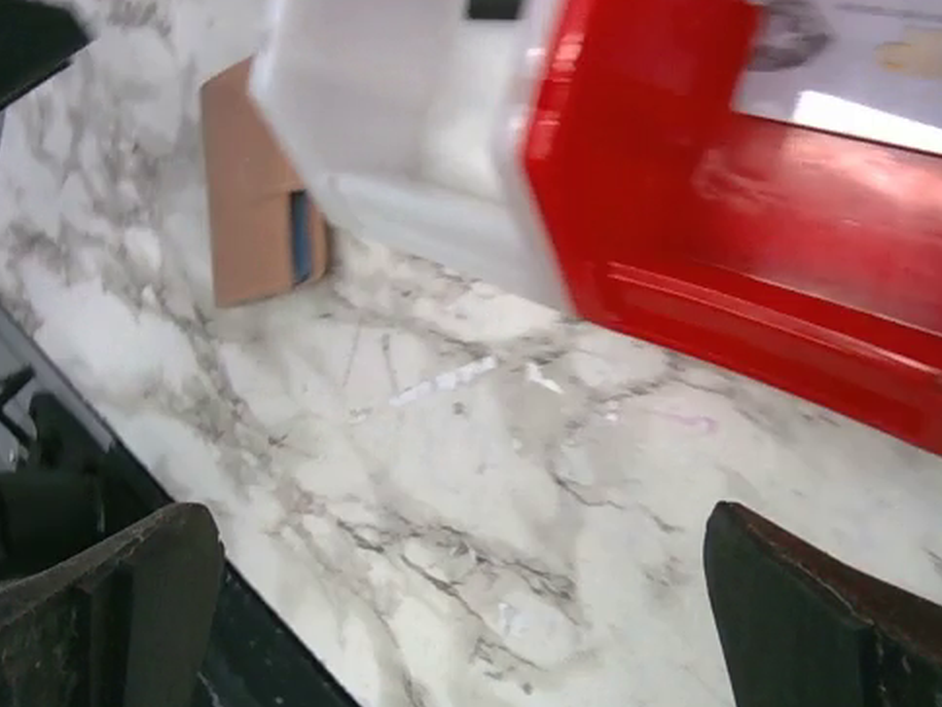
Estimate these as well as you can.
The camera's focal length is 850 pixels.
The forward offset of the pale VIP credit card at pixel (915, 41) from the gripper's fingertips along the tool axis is 13.5 cm.
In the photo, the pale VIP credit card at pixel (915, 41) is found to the right of the gripper.
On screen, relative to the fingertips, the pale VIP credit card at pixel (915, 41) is higher.
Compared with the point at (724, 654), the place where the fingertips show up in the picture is higher.
